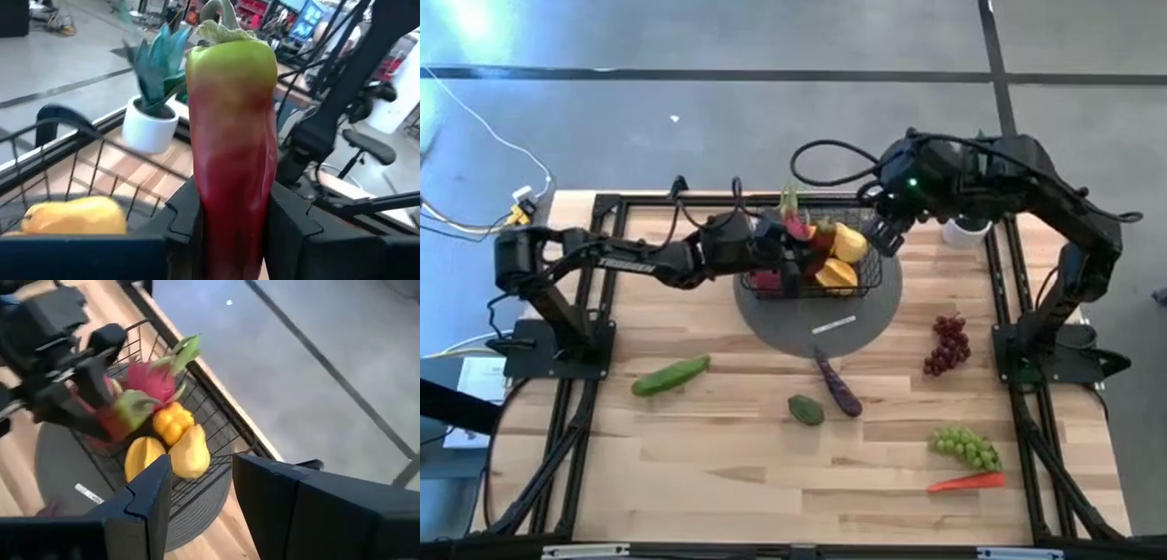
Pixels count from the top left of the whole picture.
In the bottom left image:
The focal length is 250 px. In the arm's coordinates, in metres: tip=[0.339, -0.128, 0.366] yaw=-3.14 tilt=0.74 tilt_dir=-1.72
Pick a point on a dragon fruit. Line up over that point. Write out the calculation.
Dragon fruit: pixel (152, 382)
Going straight down, the gripper lands at: (157, 505)
Offset right in the image ≈ -0.021 m
Offset up in the image ≈ 0.187 m
Image right, in the arm's axes = (cos(yaw), sin(yaw)) = (cos(-3.14), sin(-3.14)) = (-1.000, -0.002)
Image up, in the arm's axes = (-sin(yaw), cos(yaw)) = (0.002, -1.000)
Move = offset right · image right + offset up · image up = -0.021 · (-1.000, -0.002) + 0.187 · (0.002, -1.000) = (0.021, -0.187) m
Target = tip + move = (0.339, -0.128) + (0.021, -0.187) = (0.360, -0.315) m
Length of the move = √(0.021² + (-0.187)²) = 0.188 m
Already lined up (within 0.02 m)? 0.188 ≥ 0.02, so no
